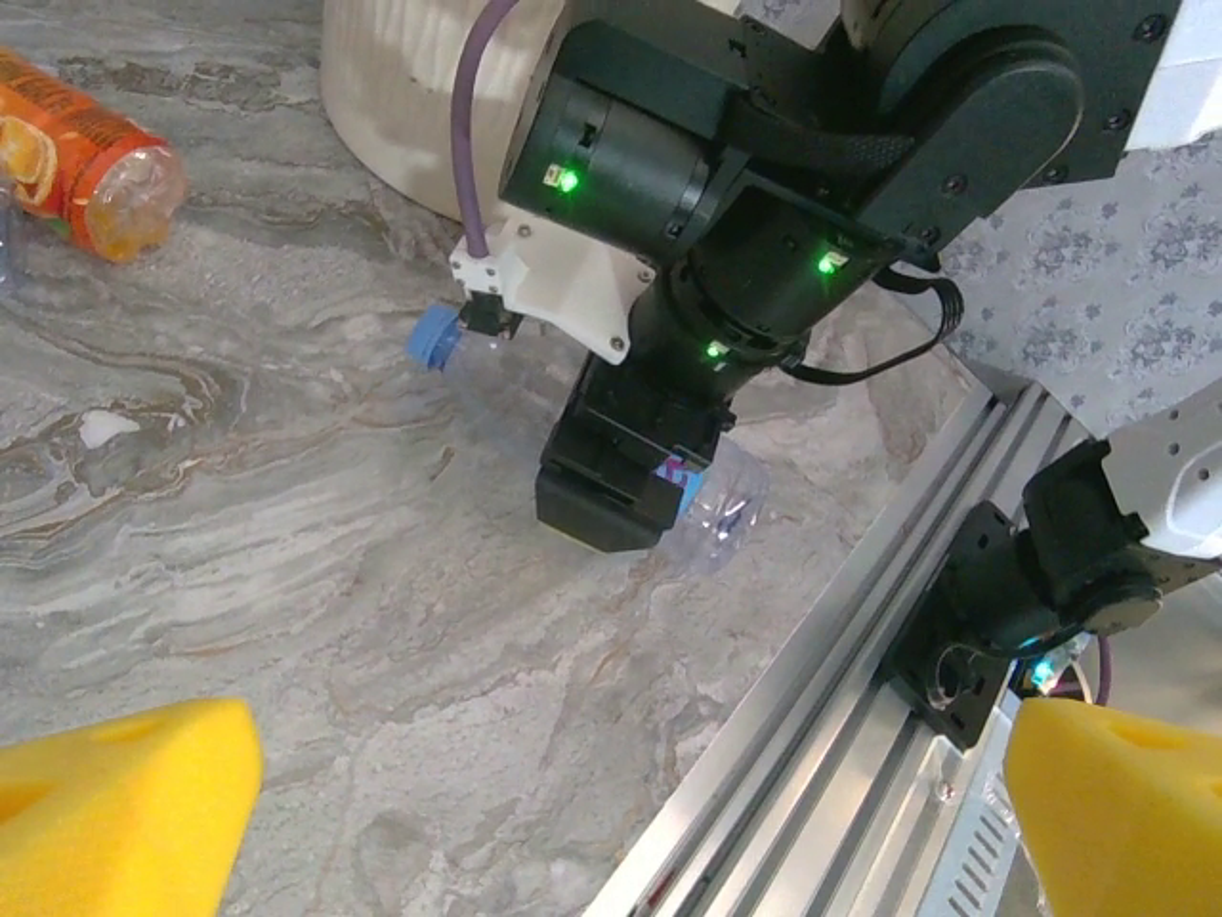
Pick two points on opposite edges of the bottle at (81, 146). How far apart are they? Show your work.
Physical size ≈ 5.4 cm
Edge pixels: (42, 214), (104, 109)
Size in the image = √((104 − 42)² + (214 − 109)²) = 122 px
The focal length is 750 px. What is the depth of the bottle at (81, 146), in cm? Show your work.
Distance from the camera = focal length × physical size / size in the image = 750 × 5.4 / 122 = 33.2 cm
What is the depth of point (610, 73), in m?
0.196
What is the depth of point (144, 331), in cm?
35.4
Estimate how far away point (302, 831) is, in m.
0.279
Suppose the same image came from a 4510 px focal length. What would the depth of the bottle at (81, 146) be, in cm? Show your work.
Distance from the camera = focal length × physical size / size in the image = 4510 × 5.4 / 122 = 199.6 cm
